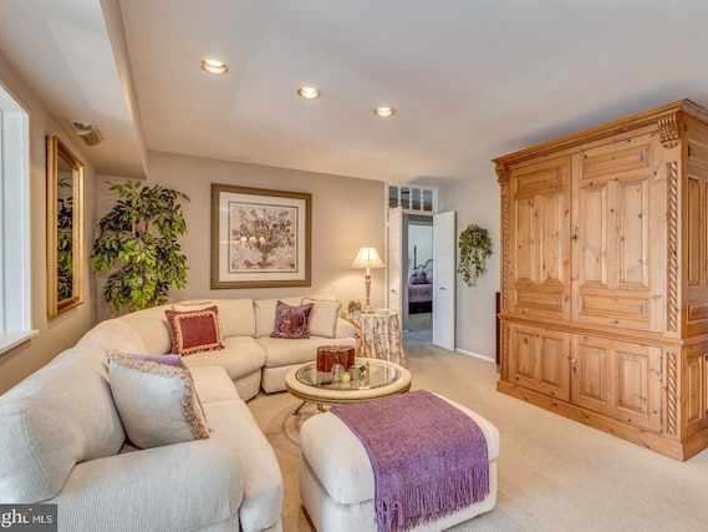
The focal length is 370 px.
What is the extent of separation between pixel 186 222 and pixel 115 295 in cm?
103

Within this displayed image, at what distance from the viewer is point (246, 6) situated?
1748mm

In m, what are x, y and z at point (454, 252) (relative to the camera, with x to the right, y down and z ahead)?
(1.45, -0.20, 5.28)

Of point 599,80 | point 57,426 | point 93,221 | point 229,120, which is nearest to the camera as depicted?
point 57,426

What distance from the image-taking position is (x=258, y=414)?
313cm

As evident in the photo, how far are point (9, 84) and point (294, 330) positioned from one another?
280 cm

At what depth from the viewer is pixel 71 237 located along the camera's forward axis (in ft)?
9.33

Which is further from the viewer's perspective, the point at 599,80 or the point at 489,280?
the point at 489,280

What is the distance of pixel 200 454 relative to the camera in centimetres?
136

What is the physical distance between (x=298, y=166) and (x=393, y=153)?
124cm

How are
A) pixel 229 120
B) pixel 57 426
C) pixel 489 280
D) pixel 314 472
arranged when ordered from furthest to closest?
pixel 489 280
pixel 229 120
pixel 314 472
pixel 57 426

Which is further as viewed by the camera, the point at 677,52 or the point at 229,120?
the point at 229,120

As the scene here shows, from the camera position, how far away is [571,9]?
1.68 m

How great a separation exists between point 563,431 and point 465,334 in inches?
95.2

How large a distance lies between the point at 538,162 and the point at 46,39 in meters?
3.36

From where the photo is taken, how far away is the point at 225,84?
8.21ft

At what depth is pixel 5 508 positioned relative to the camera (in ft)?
3.59

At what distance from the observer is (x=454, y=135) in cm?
337

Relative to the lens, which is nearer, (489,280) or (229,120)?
(229,120)

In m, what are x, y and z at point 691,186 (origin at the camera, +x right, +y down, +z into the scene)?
(2.30, -0.54, 2.45)

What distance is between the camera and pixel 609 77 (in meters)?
2.29

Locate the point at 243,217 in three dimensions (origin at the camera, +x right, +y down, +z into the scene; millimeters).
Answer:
(-1286, -566, 4418)

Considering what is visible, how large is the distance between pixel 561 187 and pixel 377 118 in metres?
1.65
